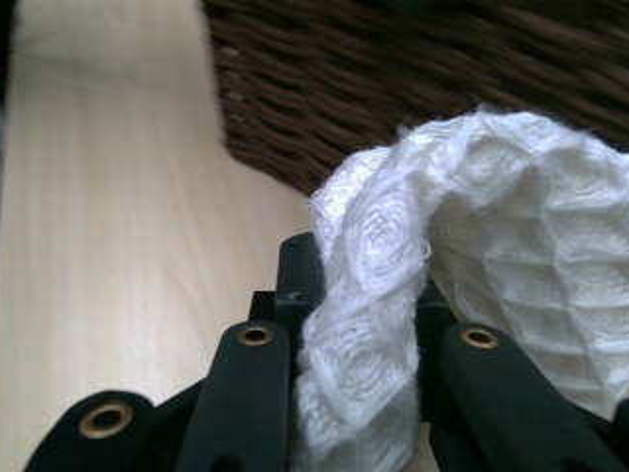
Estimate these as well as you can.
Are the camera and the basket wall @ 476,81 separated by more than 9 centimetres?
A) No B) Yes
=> B
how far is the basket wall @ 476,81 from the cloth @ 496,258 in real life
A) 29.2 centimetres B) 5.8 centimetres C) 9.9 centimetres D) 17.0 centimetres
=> B
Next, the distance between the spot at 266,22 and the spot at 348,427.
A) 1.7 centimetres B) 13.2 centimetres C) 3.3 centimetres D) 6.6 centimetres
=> B
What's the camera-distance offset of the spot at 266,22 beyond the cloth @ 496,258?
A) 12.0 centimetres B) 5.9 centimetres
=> B
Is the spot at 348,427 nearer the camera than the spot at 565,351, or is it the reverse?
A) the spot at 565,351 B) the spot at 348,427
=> B
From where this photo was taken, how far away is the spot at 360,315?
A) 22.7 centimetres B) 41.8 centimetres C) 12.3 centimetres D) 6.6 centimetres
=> D
